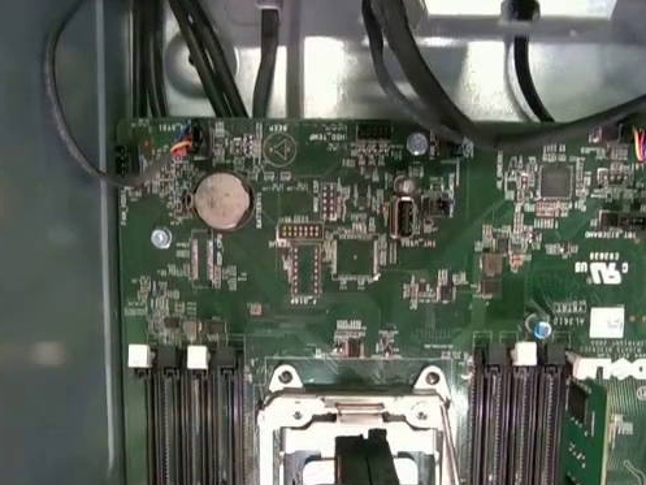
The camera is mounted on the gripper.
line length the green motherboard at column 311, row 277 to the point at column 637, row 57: 0.153 m
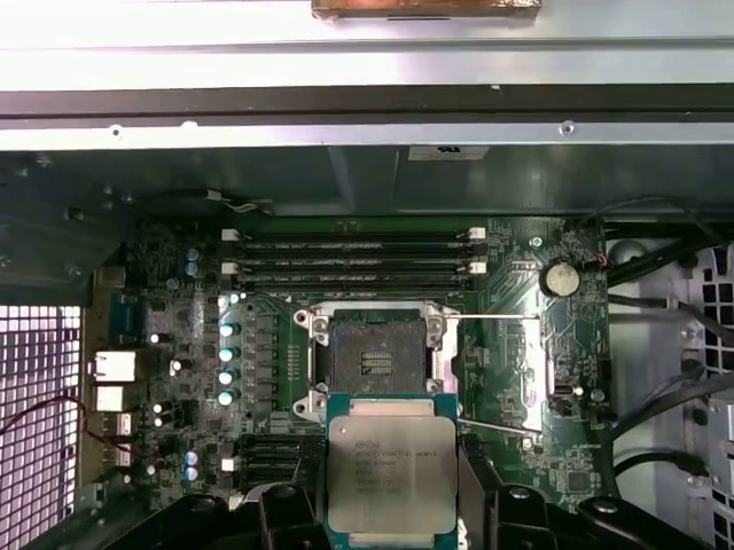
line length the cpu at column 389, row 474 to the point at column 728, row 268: 0.244 m
